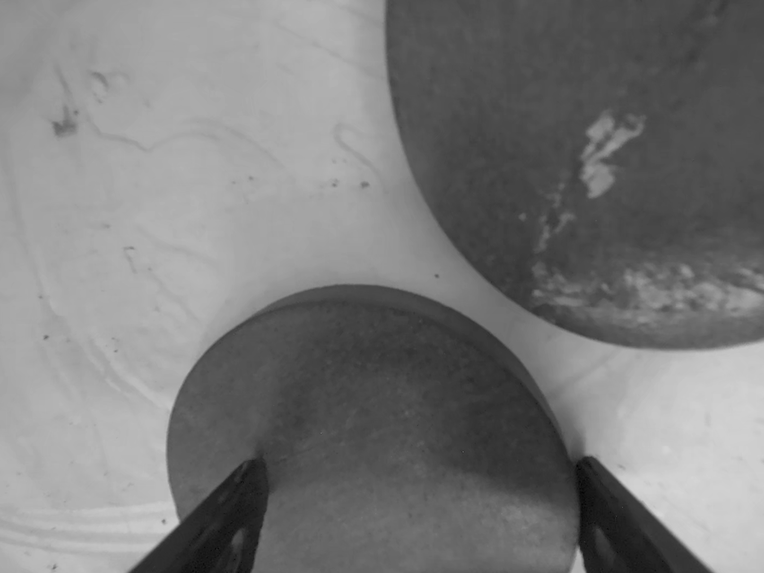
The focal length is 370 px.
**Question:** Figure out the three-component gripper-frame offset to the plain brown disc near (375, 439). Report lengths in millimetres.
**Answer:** 10 mm left, then 15 mm up, then 1 mm forward

